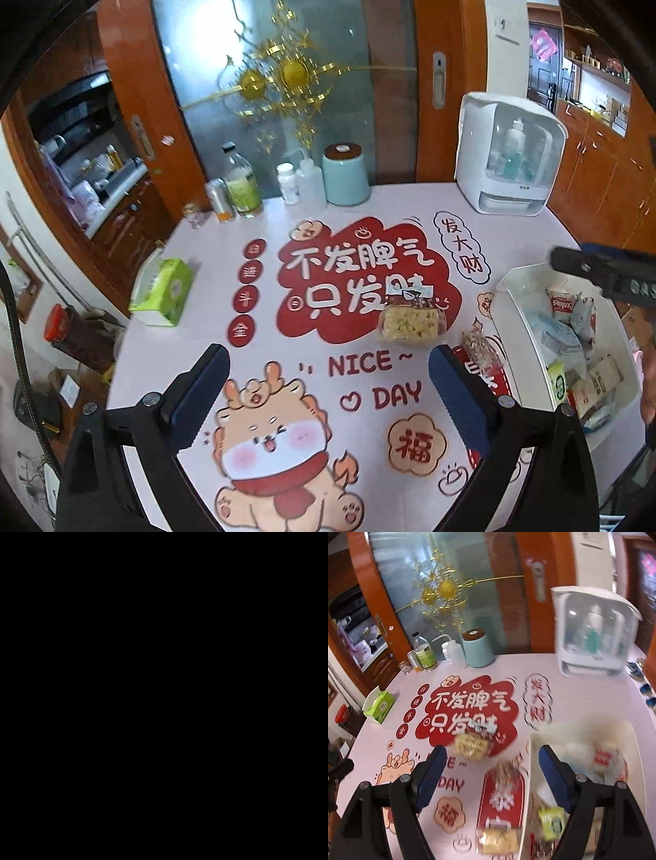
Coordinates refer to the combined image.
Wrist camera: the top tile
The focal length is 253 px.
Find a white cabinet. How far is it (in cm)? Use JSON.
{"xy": [510, 153], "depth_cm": 40.6}
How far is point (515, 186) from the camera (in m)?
0.425
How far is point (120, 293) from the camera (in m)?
1.013
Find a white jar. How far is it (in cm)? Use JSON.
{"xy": [287, 182], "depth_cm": 56.3}
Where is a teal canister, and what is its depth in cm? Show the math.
Pixel: (344, 173)
Edges: (323, 178), (367, 171)
Apparent span = √((367 - 323)² + (178 - 171)²) = 45 px
Actual span ≈ 10.0 cm
Distance from the camera = focal length × actual span / apparent span = 253 × 10.0 / 45 = 56.2 cm
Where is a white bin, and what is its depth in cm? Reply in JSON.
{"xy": [512, 298], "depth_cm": 28.0}
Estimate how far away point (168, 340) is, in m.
0.404
